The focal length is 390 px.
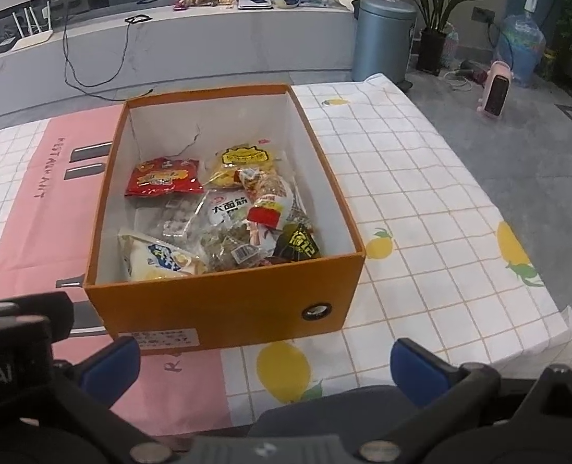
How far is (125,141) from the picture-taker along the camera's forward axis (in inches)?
16.62

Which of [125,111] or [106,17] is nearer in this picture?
[125,111]

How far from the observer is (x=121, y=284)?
247mm

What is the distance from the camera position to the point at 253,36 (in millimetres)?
1496

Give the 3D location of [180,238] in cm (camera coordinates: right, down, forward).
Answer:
(-11.1, 0.6, 40.3)

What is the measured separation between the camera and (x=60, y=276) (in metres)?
0.382

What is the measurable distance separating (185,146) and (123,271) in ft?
0.733

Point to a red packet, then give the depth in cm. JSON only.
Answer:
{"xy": [163, 178], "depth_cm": 43.9}

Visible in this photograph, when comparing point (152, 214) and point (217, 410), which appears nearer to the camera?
point (217, 410)

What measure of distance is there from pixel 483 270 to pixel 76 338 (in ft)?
1.459

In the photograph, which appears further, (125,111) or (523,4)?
(523,4)

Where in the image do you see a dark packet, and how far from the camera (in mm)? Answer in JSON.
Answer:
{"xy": [296, 243], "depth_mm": 382}

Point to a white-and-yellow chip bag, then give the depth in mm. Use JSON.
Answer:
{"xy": [156, 259], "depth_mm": 332}

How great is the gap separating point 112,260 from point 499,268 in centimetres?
41.6

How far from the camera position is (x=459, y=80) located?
67.71 inches

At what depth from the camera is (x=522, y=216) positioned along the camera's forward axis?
1.072 metres

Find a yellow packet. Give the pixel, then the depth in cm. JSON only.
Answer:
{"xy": [244, 165], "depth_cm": 45.2}

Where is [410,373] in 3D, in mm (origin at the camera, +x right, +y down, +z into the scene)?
(38, 43, 110)

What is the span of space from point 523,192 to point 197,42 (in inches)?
54.36

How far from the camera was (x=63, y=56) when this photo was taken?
4.425ft

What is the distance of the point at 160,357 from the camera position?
330mm
